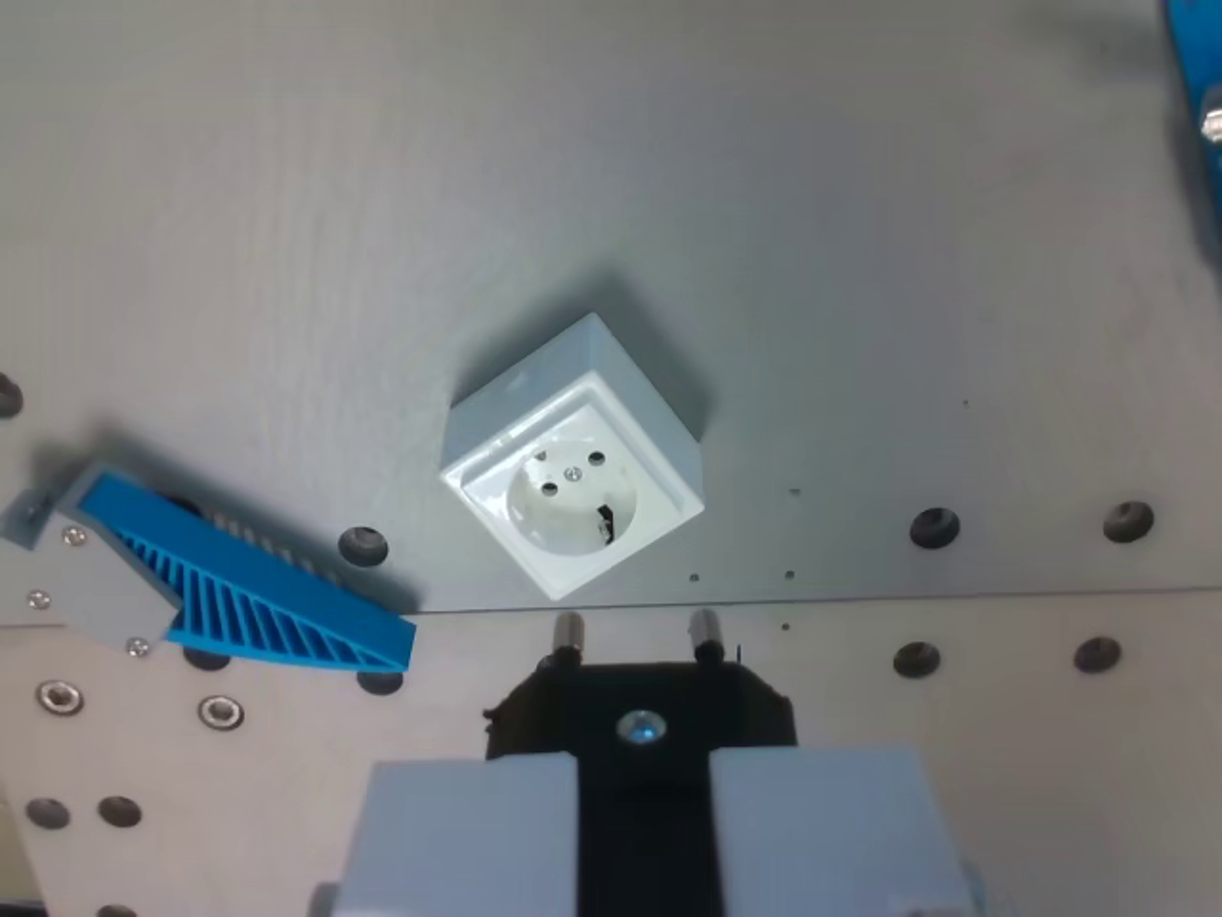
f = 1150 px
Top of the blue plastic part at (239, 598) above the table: 3.5cm
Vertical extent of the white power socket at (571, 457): 5.3cm
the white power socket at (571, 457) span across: 7.4cm
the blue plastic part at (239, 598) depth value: 40.0cm
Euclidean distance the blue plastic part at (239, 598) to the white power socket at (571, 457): 13.0cm
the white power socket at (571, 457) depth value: 36.9cm
